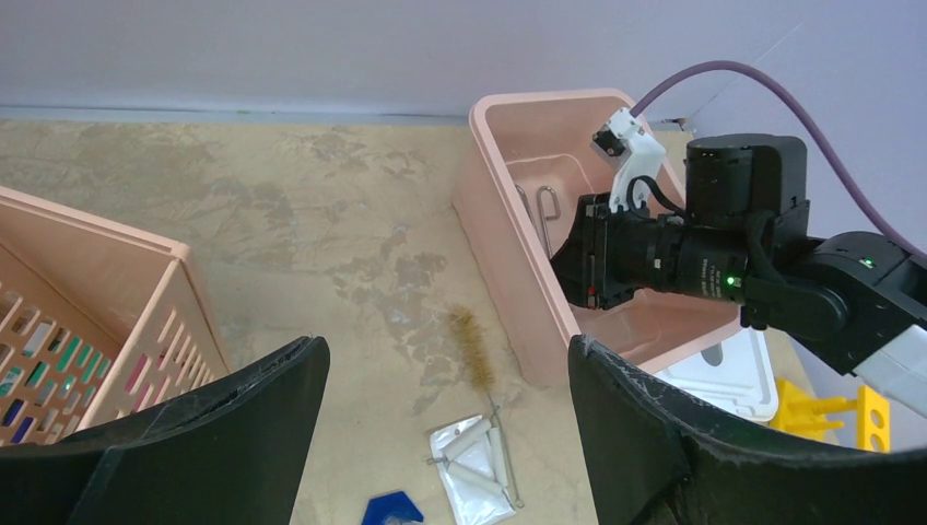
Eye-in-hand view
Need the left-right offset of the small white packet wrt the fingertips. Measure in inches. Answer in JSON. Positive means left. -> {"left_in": -0.1}
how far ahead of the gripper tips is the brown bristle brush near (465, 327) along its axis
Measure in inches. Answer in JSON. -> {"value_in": 8.3}
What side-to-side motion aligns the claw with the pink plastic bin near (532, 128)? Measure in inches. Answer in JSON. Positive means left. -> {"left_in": -3.0}
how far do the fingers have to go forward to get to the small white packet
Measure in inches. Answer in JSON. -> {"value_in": 2.2}
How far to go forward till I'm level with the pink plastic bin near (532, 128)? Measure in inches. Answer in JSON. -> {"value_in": 14.9}
